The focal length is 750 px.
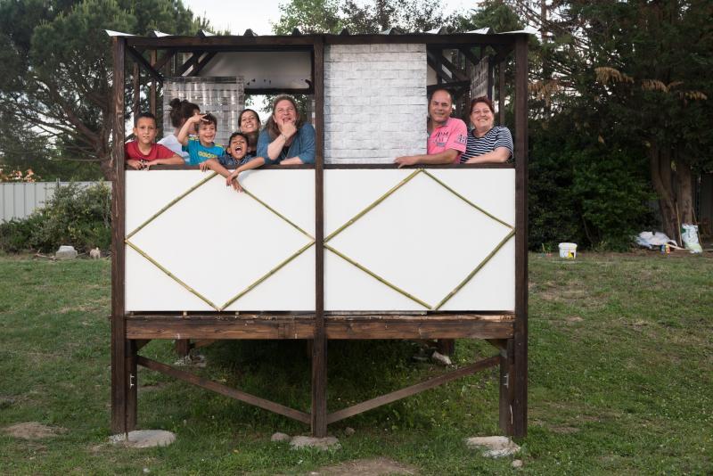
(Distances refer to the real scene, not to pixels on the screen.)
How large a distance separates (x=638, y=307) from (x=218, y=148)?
767 cm

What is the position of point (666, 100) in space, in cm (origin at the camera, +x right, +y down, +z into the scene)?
(630, -280, 1520)

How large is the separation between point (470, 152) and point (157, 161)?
2569 mm

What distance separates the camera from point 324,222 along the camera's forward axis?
19.5 feet

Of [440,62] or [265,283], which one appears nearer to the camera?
[265,283]

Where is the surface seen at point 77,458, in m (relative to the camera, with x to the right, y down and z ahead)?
(-2.16, 1.71, 5.79)

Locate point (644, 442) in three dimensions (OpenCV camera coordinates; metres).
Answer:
(2.50, 1.77, 6.48)

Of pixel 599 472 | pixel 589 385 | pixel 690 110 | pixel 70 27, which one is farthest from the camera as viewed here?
pixel 70 27

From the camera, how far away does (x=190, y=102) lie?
873cm

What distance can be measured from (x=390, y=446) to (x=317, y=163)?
2.44 meters

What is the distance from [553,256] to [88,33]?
14.4 metres

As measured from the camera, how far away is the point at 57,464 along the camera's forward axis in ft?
18.6

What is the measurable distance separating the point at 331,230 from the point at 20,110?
19.9 meters

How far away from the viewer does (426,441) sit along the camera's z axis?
20.8 ft

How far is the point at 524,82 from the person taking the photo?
19.7 feet

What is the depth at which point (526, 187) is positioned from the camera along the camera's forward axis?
5.95 m

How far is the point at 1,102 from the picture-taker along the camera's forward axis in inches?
882

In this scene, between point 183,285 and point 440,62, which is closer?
point 183,285

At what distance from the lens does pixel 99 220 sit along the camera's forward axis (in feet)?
56.2

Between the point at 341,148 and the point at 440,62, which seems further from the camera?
the point at 440,62

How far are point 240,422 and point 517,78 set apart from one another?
395cm

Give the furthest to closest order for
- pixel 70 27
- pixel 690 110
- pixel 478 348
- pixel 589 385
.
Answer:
pixel 70 27
pixel 690 110
pixel 478 348
pixel 589 385

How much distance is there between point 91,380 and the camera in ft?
28.1
